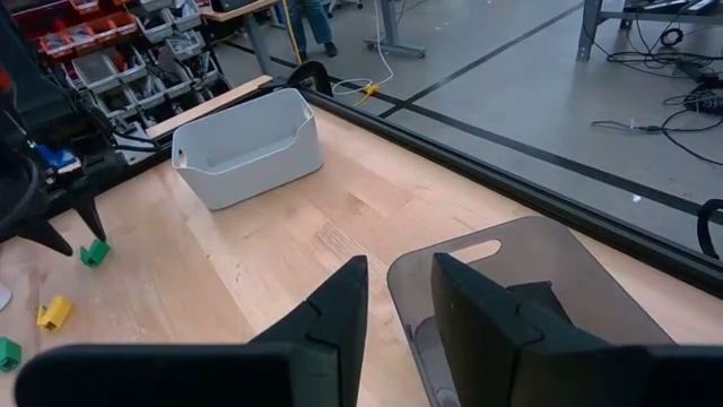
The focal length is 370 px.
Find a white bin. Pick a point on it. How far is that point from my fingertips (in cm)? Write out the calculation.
Where the fingertips would meet: at (398, 268), depth ~ 10.9 cm
White bin: at (244, 150), depth ~ 60.0 cm
Forward = object depth - fingertip depth = 60.0 - 10.9 = 49.1 cm
Right of the fingertips ~ -20.5 cm
Down from the fingertips ~ -10.9 cm
Straight-line distance = sqrt(forward**2 + right**2 + down**2) = sqrt(49.1**2 + (-20.5)**2 + (-10.9)**2) = 54.3 cm
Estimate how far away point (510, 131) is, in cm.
194.2
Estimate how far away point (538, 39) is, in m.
2.764
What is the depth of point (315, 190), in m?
0.499
